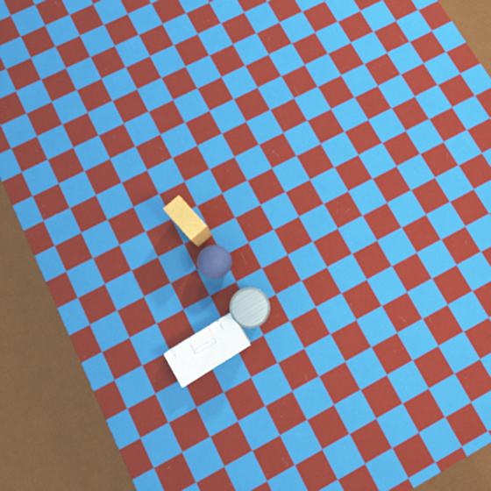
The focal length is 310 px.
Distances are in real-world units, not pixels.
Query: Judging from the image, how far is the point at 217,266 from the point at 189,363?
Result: 18 cm
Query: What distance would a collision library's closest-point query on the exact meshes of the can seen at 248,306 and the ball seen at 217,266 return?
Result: 4 cm
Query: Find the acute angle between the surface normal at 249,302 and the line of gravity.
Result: 0°
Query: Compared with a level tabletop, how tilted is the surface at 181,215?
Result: 0°
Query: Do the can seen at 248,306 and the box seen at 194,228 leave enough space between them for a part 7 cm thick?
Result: Yes
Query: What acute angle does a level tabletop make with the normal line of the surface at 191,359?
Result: 90°
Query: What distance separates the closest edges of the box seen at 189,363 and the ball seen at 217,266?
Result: 7 cm
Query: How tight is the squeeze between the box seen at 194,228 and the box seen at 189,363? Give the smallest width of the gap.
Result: 15 cm
